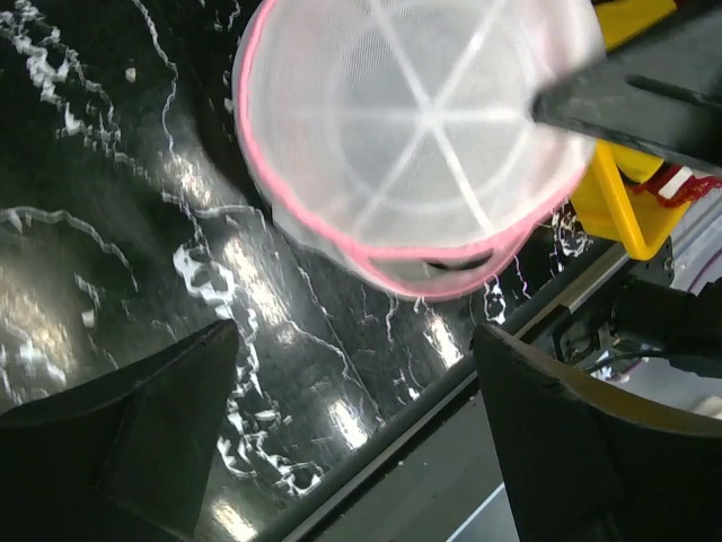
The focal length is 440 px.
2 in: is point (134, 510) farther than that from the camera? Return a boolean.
true

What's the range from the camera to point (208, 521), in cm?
29.0 cm

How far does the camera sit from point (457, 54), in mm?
172 mm

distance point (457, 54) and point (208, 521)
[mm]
310 mm

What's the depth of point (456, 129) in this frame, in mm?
184 mm

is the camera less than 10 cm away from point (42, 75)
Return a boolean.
false

